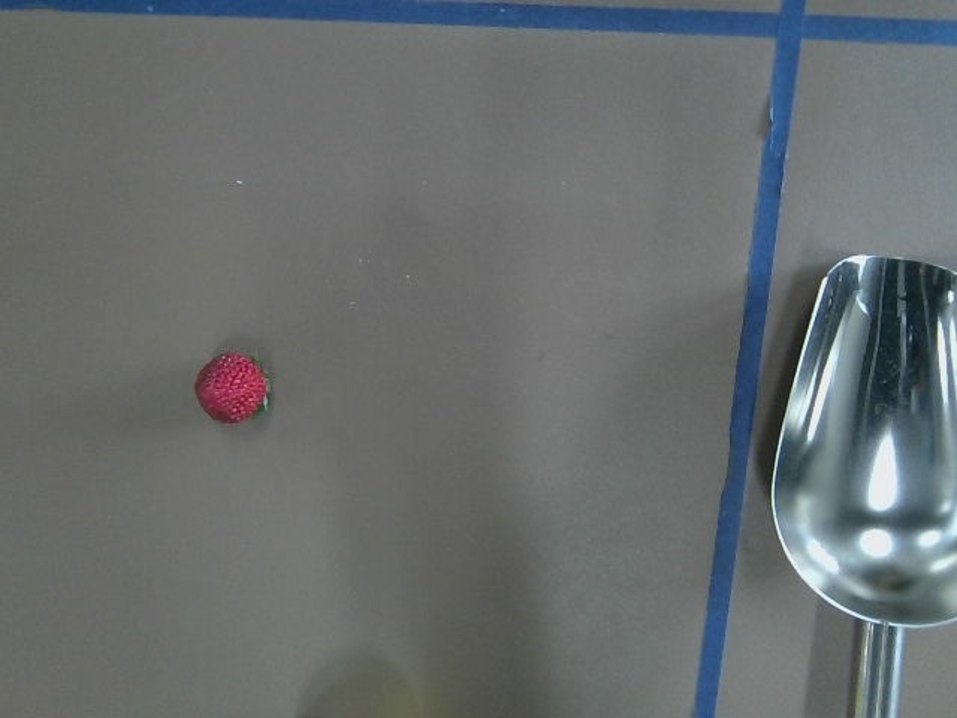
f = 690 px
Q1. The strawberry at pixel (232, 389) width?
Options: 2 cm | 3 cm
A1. 3 cm

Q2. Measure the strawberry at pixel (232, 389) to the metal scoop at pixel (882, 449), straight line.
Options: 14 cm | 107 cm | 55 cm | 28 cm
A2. 28 cm

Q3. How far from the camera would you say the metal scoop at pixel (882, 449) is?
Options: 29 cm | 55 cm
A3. 29 cm

